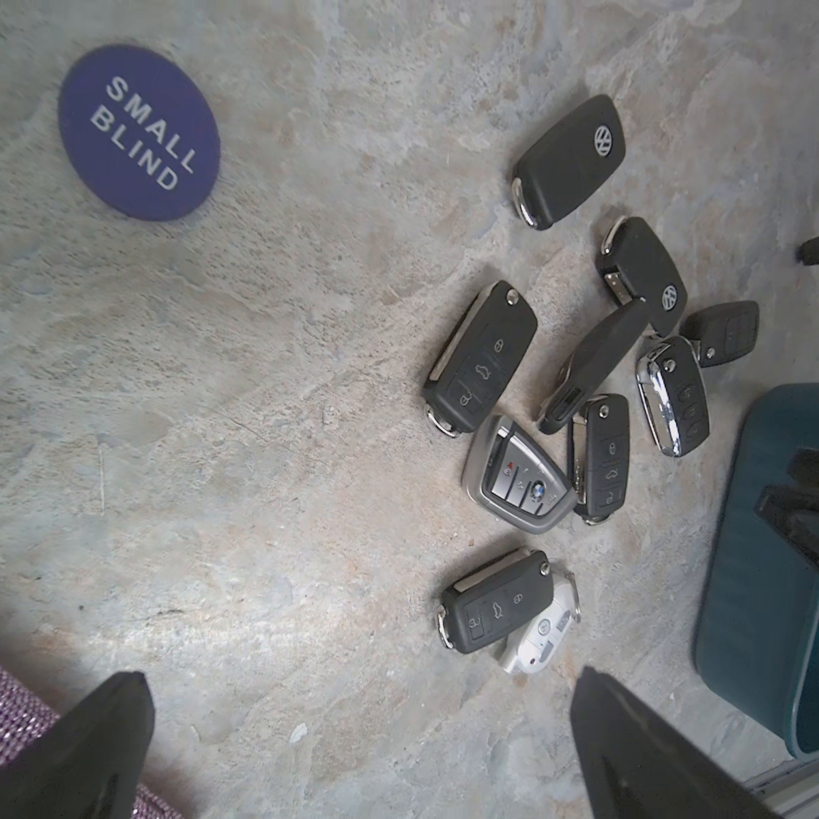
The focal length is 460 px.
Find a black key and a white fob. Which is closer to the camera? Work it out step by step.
Black key: at (574, 157), depth ≈ 20.7 cm
White fob: at (533, 643), depth ≈ 24.8 cm
Compare the depths: 20.7 < 24.8
Closer: black key
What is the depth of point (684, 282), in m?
0.28
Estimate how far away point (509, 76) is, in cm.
20.4
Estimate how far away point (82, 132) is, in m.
0.14
